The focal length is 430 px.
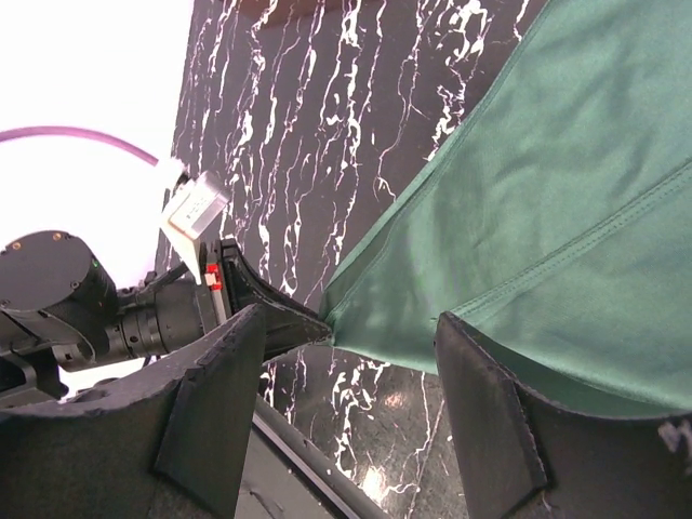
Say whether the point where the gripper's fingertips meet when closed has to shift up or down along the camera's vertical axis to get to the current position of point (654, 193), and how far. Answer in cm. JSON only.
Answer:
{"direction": "up", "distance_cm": 5.6}

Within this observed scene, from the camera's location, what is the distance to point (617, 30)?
0.23 m

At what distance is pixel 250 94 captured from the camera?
0.52 m

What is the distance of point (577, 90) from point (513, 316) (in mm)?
140

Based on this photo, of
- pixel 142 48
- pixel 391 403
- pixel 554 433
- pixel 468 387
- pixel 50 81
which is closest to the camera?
pixel 554 433

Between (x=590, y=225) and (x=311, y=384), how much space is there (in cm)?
28.1

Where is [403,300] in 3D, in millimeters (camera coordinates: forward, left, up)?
(332, -42, -28)

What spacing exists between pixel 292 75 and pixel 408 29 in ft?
0.52

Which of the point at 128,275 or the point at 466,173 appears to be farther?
the point at 128,275

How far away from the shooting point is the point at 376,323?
13.82 inches

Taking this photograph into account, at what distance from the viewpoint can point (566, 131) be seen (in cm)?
24.9

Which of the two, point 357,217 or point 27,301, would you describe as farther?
point 357,217

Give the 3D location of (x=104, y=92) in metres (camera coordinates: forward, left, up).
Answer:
(0.647, 0.380, 0.265)

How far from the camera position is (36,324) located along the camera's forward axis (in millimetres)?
253

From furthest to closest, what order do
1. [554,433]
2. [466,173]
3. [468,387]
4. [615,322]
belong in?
[466,173]
[615,322]
[468,387]
[554,433]

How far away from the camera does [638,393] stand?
0.22m

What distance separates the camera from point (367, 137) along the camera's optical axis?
1.212ft

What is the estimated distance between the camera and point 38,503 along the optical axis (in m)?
0.05

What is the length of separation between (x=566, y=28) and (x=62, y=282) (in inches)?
13.22

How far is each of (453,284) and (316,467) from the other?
0.23m

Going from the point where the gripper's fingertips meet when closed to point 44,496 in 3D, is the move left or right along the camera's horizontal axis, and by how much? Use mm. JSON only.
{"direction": "left", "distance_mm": 34}

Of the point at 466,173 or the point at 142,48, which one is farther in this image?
the point at 142,48

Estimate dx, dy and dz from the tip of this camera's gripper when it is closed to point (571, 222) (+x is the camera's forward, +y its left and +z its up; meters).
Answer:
(0.097, -0.131, 0.044)

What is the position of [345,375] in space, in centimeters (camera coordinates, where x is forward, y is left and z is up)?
(37.7, 0.4, -9.9)

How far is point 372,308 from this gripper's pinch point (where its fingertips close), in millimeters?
207

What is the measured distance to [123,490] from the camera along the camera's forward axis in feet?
0.21

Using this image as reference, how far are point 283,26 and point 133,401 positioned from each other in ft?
1.63
